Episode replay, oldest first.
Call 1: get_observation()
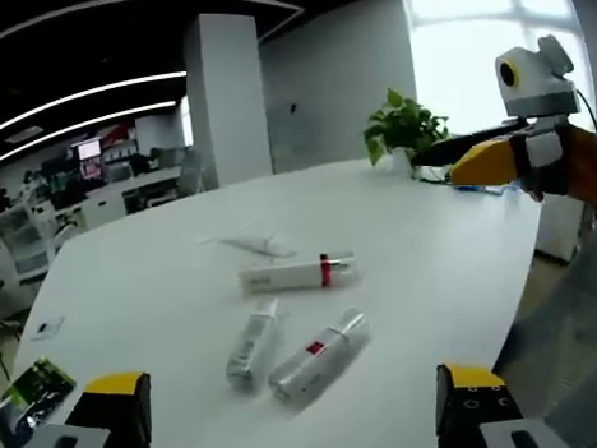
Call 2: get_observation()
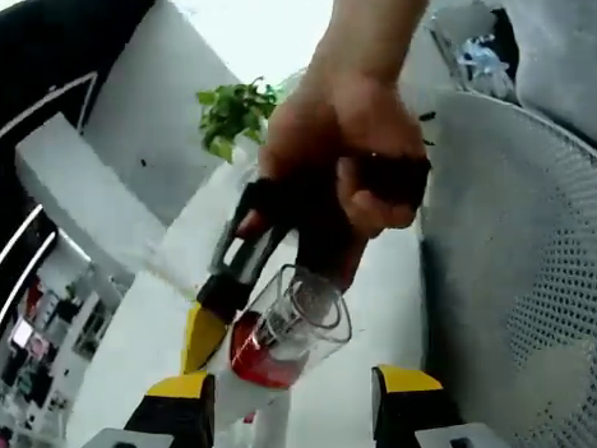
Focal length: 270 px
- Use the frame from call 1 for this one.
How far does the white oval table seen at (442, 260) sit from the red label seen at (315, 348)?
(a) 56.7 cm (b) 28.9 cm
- (b)
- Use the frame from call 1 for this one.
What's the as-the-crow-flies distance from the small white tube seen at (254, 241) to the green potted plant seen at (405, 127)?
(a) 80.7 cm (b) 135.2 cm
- (a)
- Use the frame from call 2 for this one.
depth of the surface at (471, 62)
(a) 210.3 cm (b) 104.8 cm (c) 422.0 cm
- (b)
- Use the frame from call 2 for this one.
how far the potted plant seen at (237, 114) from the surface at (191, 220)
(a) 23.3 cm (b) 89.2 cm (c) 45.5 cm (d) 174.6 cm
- (c)
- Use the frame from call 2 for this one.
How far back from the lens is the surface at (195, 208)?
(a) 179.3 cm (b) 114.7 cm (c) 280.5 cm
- (b)
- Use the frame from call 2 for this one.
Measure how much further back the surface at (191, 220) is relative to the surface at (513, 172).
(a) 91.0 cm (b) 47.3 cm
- (a)
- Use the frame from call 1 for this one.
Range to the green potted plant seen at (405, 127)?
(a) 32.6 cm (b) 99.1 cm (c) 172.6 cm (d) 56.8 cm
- (b)
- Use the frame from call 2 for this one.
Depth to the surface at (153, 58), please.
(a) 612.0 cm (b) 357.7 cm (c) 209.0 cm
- (c)
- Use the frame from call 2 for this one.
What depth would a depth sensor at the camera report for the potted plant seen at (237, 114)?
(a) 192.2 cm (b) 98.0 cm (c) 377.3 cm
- (b)
